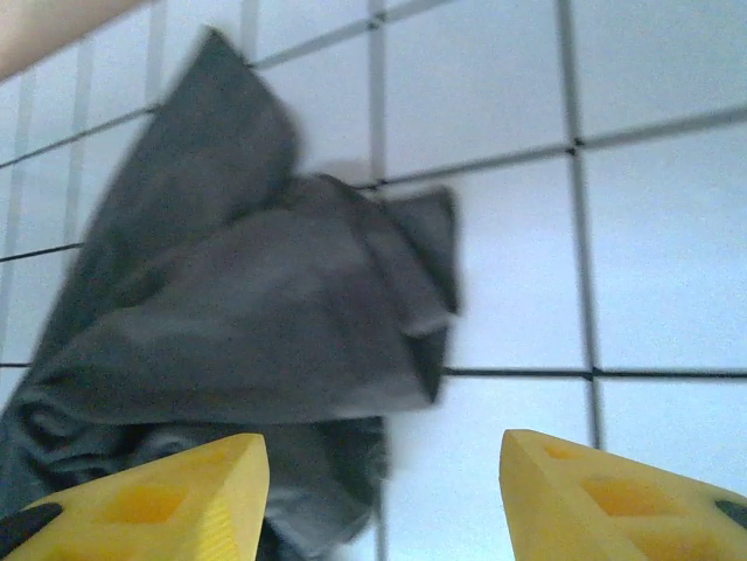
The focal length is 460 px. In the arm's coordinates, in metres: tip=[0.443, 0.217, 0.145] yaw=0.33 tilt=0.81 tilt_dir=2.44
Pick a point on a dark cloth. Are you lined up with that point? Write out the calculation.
Dark cloth: at (242, 297)
Where the gripper would land if lowered vertically: (520, 415)
Error right in the picture ≈ -0.122 m
Error up in the picture ≈ 0.058 m
Picture right, in the arm's axes = (cos(yaw), sin(yaw)) = (cos(0.33), sin(0.33)) = (0.946, 0.324)
Picture up, in the arm's axes = (-sin(yaw), cos(yaw)) = (-0.324, 0.946)
Move = error right · picture right + error up · picture up = -0.122 · (0.946, 0.324) + 0.058 · (-0.324, 0.946) = (-0.134, 0.015) m
Goal = tip + move = (0.443, 0.217) + (-0.134, 0.015) = (0.309, 0.232) m
Length of the move = √((-0.134)² + 0.015²) = 0.135 m
Lined up (within 0.02 m)? 0.135 ≥ 0.02, so no
